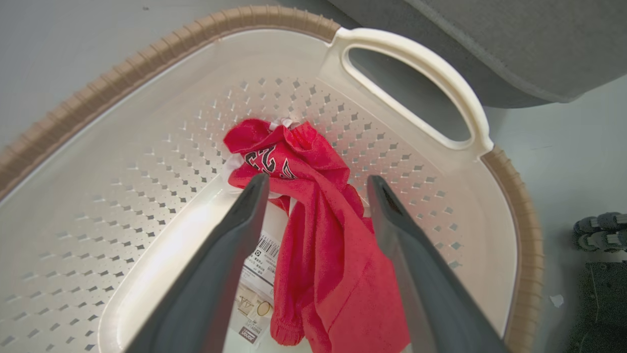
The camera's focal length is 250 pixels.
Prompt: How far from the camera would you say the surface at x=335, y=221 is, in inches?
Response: 7.1 inches

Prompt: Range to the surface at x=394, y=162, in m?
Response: 0.198 metres

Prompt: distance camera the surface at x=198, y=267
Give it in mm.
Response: 65 millimetres

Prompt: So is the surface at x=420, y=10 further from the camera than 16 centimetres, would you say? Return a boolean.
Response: true

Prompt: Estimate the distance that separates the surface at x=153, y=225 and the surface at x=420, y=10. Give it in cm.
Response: 29.9 centimetres

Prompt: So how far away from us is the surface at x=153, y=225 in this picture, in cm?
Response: 18.8 centimetres

